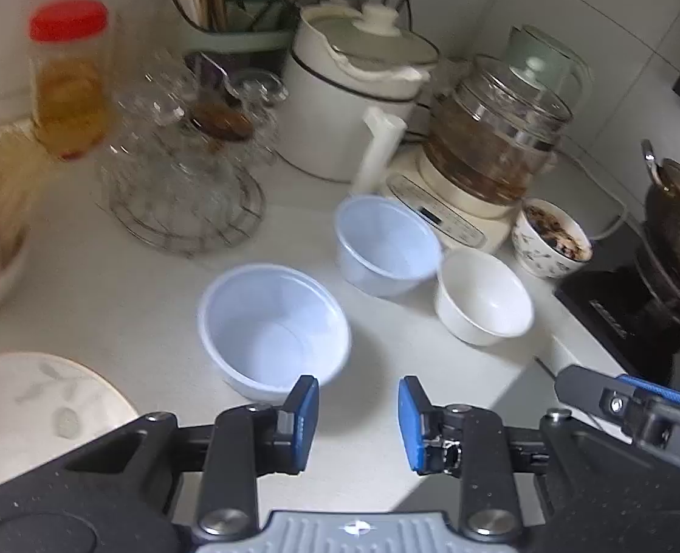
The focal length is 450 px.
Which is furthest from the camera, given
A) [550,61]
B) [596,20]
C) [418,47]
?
[596,20]

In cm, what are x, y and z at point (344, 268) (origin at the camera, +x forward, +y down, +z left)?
(46.4, -0.8, -0.4)

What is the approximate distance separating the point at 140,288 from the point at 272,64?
1.158 ft

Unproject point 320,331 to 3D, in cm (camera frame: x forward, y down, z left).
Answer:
(39.7, 4.7, 1.7)

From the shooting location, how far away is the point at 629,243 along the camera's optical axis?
783 mm

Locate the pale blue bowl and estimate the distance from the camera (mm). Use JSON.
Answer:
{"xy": [274, 330], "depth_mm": 403}

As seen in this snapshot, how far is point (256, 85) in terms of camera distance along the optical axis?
426 mm

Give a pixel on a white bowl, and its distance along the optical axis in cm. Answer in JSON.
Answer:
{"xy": [484, 296], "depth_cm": 51.7}

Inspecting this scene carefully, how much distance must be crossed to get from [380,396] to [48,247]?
13.42 inches

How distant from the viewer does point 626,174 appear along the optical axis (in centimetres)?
89.8

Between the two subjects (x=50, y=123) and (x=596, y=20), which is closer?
(x=50, y=123)

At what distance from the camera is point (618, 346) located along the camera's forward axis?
55.2 centimetres

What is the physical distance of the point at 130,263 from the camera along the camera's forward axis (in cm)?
39.5

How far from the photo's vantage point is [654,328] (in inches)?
24.31

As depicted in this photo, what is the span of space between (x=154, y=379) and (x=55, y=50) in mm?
345

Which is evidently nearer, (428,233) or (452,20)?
(428,233)

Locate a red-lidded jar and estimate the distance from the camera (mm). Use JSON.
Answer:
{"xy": [68, 82], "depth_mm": 399}

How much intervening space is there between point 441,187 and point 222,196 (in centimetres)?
29.5

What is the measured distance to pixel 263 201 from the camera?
0.504 meters

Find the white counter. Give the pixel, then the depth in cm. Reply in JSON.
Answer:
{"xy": [129, 289], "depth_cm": 37.7}

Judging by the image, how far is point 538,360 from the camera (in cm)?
50.5

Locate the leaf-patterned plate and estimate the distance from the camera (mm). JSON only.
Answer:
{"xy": [1, 423], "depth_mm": 244}
